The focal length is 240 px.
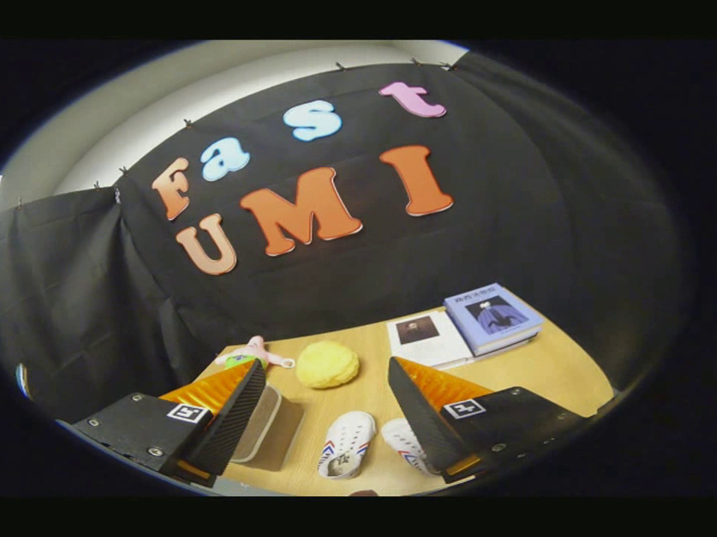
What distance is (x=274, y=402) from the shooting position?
1.246 feet

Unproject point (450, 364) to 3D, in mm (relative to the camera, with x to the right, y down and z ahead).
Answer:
(208, 234, 470)

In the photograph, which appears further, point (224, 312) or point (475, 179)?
point (224, 312)

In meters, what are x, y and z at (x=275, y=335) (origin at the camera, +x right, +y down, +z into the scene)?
(-0.352, 0.336, 0.977)

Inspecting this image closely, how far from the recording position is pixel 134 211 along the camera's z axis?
0.800 metres

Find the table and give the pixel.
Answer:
(535, 370)

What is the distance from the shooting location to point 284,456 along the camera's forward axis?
31.7 centimetres

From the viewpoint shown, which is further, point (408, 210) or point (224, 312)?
point (224, 312)

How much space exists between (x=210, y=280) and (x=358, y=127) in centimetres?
90.5

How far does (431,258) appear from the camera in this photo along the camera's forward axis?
0.809 m

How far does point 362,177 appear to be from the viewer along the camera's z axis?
736mm

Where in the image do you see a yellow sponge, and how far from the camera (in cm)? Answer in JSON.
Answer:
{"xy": [327, 364], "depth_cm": 49.5}

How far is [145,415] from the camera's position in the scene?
0.047 m

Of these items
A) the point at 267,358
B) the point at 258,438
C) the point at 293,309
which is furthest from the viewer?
the point at 293,309

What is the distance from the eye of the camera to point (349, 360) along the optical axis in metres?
0.515

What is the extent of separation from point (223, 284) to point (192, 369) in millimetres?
642

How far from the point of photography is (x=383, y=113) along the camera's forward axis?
2.152 feet

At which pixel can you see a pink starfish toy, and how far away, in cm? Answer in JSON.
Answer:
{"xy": [253, 352], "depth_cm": 66.7}

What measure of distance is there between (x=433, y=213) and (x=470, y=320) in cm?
42.0

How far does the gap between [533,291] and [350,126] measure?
3.211 feet
